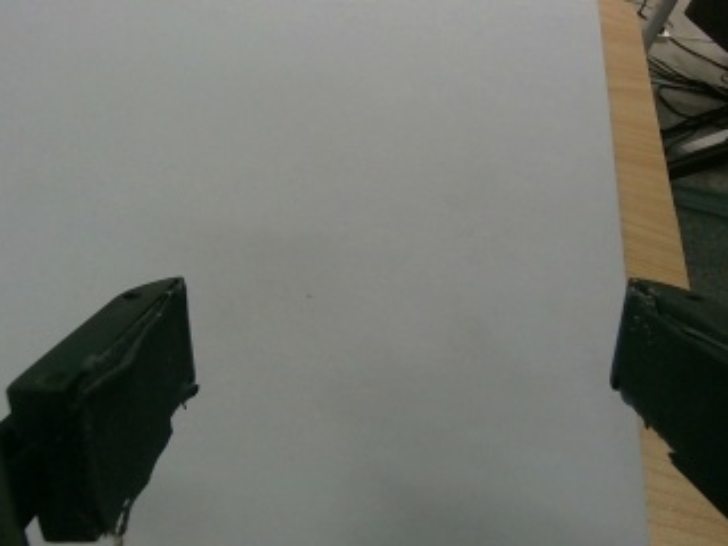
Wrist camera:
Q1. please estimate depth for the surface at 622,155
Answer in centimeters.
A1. About 27.5 cm

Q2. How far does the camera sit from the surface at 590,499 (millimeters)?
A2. About 146 mm

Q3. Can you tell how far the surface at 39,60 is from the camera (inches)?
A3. About 9.7 in

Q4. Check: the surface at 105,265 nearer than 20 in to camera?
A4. Yes

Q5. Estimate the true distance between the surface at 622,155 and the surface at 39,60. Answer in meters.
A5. About 0.311 m

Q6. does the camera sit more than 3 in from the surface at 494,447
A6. Yes

